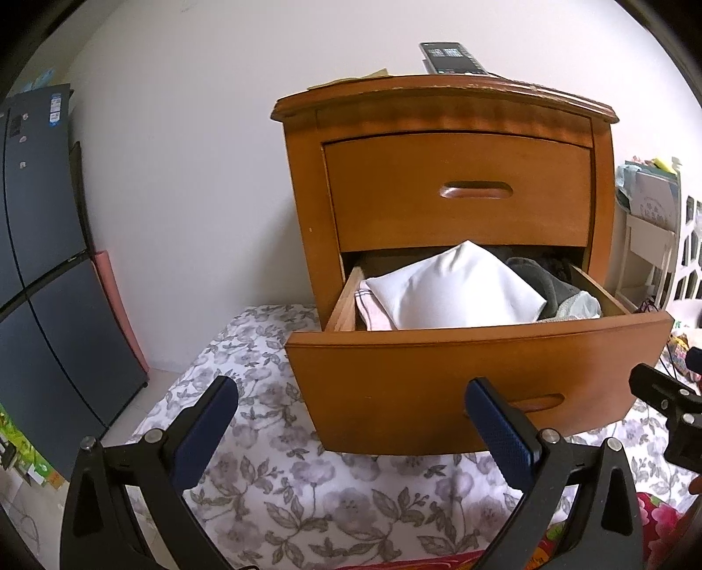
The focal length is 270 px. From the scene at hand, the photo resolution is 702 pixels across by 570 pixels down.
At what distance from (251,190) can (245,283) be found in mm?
325

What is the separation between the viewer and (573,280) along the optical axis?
302 millimetres

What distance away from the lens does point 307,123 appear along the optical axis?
0.278 m

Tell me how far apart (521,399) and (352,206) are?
0.939ft

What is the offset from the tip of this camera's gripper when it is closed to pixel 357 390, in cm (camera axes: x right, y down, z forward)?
(0.6, 3.4, 7.1)

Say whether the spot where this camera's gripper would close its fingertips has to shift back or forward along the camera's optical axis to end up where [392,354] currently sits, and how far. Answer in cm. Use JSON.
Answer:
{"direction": "forward", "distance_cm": 4.8}

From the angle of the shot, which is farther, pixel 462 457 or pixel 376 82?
pixel 462 457

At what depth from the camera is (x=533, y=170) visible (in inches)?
10.04

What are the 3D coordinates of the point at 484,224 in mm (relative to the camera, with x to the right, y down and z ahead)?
(173, -100, 305)

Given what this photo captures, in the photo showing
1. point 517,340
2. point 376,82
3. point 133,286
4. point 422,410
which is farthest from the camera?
point 133,286

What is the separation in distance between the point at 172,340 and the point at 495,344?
1.427m

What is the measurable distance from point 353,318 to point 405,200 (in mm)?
161

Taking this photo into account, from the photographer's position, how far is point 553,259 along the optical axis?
32.3 centimetres

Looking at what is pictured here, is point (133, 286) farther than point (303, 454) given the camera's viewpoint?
Yes

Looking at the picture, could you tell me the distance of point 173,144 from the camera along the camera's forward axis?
0.687 meters

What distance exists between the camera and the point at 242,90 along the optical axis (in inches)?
22.68

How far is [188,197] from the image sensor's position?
30.78 inches

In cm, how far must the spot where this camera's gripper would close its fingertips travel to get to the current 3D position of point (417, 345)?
6.1

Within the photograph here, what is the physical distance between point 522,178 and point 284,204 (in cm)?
64.2

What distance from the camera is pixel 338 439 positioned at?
0.795 ft

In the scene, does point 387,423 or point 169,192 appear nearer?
point 387,423

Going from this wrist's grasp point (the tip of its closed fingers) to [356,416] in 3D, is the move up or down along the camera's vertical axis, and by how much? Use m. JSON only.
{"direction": "down", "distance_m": 0.065}

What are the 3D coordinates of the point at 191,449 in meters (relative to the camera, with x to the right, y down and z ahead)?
(-0.052, 0.049, 0.068)

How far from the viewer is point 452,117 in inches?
9.74

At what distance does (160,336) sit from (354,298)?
1.322 meters

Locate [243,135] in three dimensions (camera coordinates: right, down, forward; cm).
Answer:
(-32.1, -50.1, 65.2)

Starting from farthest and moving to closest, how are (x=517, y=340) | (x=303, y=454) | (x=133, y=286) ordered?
(x=133, y=286)
(x=303, y=454)
(x=517, y=340)
